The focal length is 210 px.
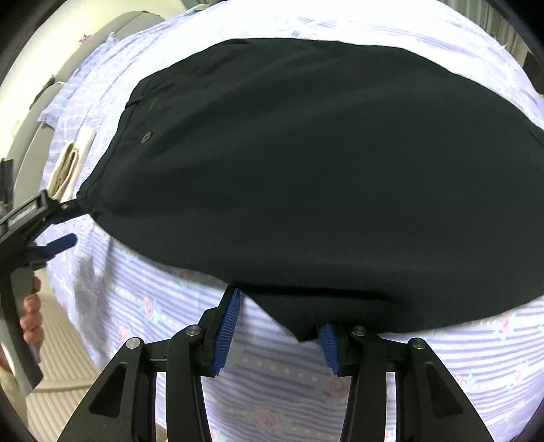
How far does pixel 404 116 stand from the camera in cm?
11.2

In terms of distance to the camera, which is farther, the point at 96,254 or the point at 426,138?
the point at 96,254

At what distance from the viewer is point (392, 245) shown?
9.8 centimetres

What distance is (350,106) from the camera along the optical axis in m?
0.12

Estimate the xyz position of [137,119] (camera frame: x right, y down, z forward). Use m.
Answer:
(-0.169, -0.142, 0.188)

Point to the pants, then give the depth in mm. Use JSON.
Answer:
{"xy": [323, 169], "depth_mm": 117}

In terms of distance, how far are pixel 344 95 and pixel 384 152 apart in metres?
0.06

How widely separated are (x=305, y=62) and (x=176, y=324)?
24.6 centimetres

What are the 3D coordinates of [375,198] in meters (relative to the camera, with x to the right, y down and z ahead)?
(0.056, -0.020, 0.107)

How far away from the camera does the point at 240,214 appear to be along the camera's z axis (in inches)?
4.89

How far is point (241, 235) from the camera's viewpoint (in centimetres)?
12.1

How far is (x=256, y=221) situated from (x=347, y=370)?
90mm

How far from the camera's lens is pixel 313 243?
0.11 metres

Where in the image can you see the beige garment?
(66,167)

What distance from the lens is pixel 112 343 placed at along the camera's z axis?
167 mm

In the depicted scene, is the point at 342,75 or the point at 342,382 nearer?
the point at 342,382

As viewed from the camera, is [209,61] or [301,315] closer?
[301,315]

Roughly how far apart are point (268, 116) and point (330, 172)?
6.3cm

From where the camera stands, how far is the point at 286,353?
11.3 centimetres
